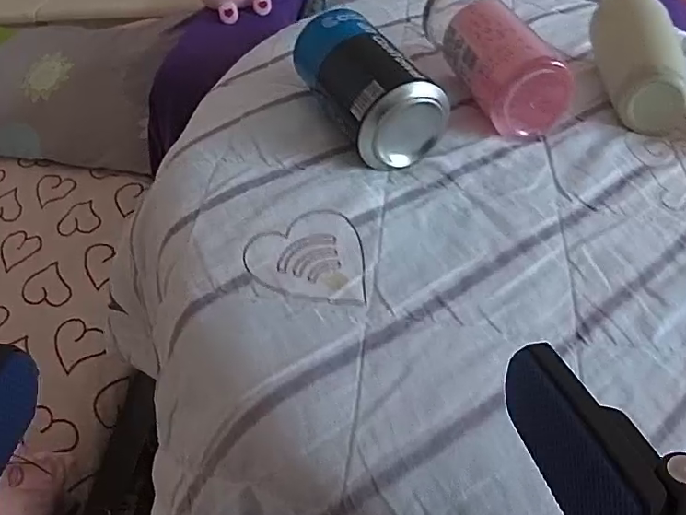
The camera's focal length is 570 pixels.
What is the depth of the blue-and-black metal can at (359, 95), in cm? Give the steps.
Real size ≈ 6.0 cm
Endpoints: (335, 120), (402, 53)
Size in pixels = √((402 - 335)² + (120 - 53)²) = 95 px
Depth = focal length · real size / size in pixels = 570 · 6.0 / 95 = 36.0 cm
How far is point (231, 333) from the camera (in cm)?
28.2
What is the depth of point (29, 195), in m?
1.051
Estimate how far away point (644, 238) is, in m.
0.294
